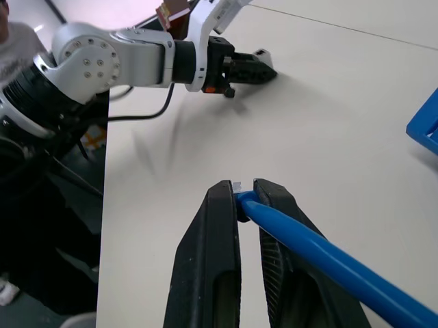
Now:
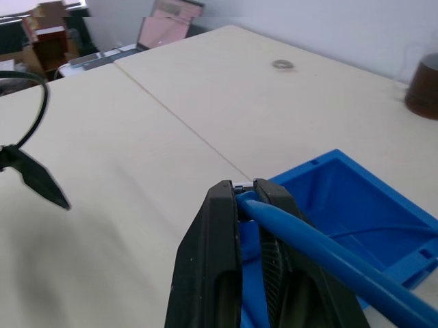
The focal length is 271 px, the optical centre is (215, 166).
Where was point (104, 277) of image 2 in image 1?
[312, 172]
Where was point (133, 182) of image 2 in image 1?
[312, 86]
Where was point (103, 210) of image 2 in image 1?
[286, 114]
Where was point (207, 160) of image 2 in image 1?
[409, 49]
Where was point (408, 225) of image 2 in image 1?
out of view
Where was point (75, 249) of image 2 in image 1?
[266, 150]
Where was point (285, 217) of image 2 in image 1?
on the gripper
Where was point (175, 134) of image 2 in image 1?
[349, 36]
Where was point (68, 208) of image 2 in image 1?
[276, 79]
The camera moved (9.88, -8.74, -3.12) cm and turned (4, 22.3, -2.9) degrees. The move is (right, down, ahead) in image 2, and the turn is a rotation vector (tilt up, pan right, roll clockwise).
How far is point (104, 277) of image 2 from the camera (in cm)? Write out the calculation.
Same point in image 1: (312, 172)
Lens distortion: small
Without the rotation = (312, 172) rotated by (-4, -22.3, 2.9) degrees = (202, 192)
Parallax in x = 202 - 104 = 98 px
Pixels from centre = 202 - 215 = -13 px
Depth = (focal length * move right - pixels from centre * move ahead) / parallax = (271 * 9.88 - (-13) * (-3.12)) / 98 = (2677.48 - 40.56) / 98 = 2636.92 / 98 = 26.9 cm
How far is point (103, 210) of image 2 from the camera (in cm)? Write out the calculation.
Same point in image 1: (286, 114)
Lens distortion: small
Without the rotation = (286, 114) rotated by (-4, -22.3, 2.9) degrees = (181, 136)
Parallax in x = 181 - 103 = 78 px
Pixels from centre = 181 - 215 = -34 px
Depth = (focal length * move right - pixels from centre * move ahead) / parallax = (271 * 9.88 - (-34) * (-3.12)) / 78 = (2677.48 - 106.08) / 78 = 2571.4 / 78 = 33.0 cm
